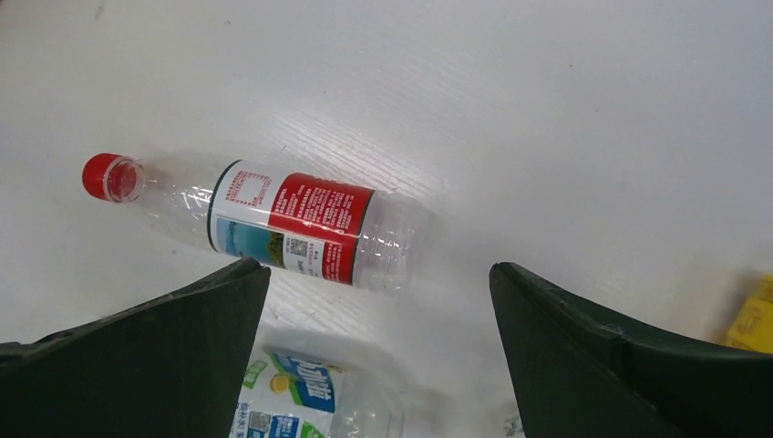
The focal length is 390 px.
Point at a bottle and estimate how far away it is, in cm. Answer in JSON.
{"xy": [331, 230], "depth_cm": 22.3}
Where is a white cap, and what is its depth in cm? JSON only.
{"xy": [419, 419], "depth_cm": 28.3}
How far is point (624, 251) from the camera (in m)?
0.270
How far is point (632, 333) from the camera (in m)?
0.077
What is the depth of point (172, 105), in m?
0.298
